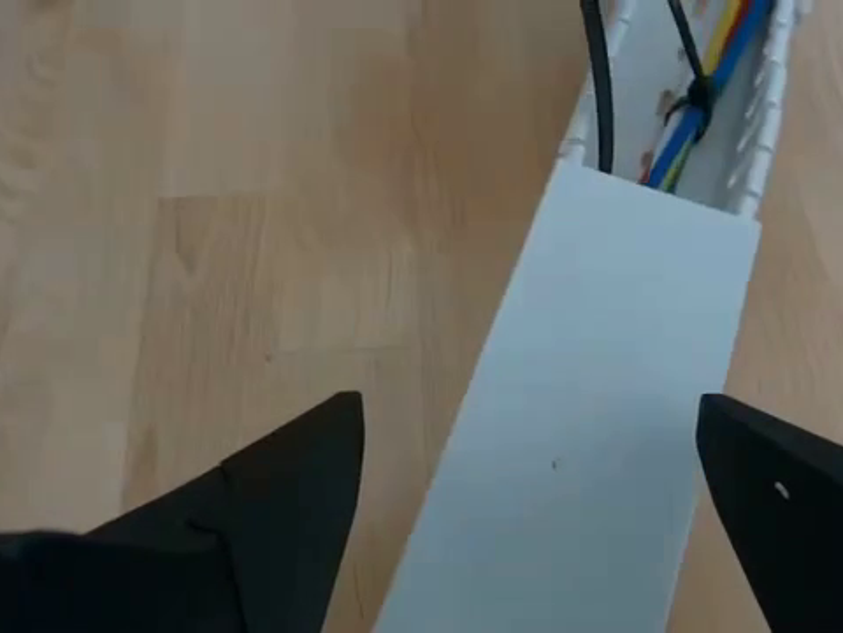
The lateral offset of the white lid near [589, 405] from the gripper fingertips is 0.5 in right.
